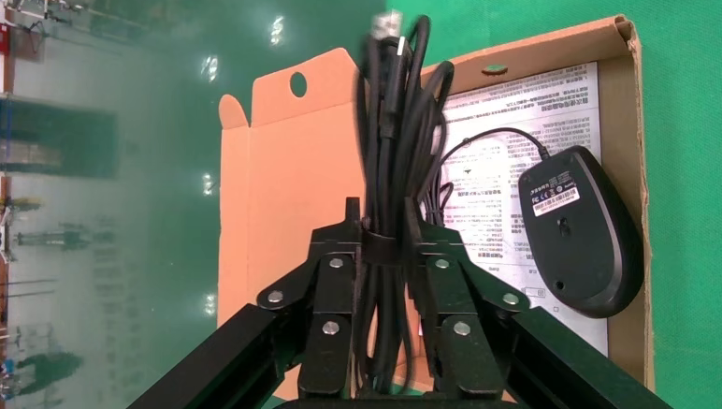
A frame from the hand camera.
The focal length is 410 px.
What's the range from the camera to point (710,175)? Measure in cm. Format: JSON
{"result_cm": 22.7}

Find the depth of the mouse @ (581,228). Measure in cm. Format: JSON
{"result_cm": 25.5}

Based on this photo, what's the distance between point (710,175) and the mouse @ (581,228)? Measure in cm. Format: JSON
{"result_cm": 7.1}

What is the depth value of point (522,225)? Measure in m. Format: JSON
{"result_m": 0.294}

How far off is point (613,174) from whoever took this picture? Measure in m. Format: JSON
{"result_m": 0.257}

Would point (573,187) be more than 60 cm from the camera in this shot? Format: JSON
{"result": false}

